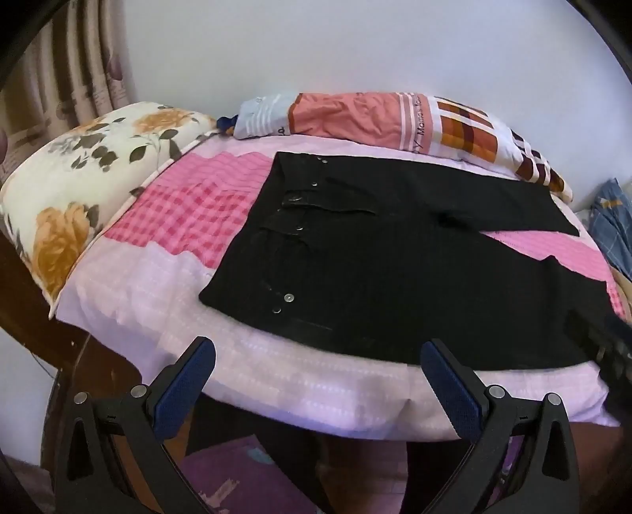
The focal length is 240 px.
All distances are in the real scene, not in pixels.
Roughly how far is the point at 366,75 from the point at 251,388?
29.07 inches

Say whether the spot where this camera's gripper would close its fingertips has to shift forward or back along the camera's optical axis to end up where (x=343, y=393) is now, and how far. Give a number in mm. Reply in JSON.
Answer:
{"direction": "forward", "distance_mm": 77}

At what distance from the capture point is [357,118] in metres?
0.512

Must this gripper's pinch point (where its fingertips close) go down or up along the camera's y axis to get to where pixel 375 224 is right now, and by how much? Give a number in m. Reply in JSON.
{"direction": "up", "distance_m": 0.097}

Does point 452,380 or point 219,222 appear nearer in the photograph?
point 452,380

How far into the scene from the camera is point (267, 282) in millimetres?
277

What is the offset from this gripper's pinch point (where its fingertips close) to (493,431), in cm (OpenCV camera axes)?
(5.1, 1.2, -8.8)

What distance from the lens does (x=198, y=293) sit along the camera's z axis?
266 millimetres

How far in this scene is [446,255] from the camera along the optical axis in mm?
317

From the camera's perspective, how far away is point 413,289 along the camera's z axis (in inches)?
11.08

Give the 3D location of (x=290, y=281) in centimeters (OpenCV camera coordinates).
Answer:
(-3.0, 1.6, 27.7)

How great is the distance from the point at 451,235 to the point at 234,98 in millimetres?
728

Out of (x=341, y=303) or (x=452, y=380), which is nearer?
(x=452, y=380)

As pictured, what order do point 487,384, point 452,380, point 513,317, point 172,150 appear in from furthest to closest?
1. point 172,150
2. point 513,317
3. point 487,384
4. point 452,380

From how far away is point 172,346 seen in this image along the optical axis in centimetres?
21.3

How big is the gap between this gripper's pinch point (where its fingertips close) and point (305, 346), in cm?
11.5

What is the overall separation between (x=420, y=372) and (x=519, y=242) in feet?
1.244

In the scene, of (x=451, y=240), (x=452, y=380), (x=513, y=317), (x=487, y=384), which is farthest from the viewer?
(x=451, y=240)

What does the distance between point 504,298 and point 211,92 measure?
0.923 metres

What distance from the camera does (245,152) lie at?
1.743ft

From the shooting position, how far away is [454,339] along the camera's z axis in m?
0.241

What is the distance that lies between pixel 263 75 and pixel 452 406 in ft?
2.650

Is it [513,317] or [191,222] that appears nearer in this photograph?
[513,317]

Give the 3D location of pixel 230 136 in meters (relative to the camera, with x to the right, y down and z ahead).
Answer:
(-0.233, -0.354, 0.562)

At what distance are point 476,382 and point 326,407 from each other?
16.6 centimetres

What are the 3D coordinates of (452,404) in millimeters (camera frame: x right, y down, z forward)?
(52, 52, 71)

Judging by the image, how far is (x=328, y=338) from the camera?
23.7cm
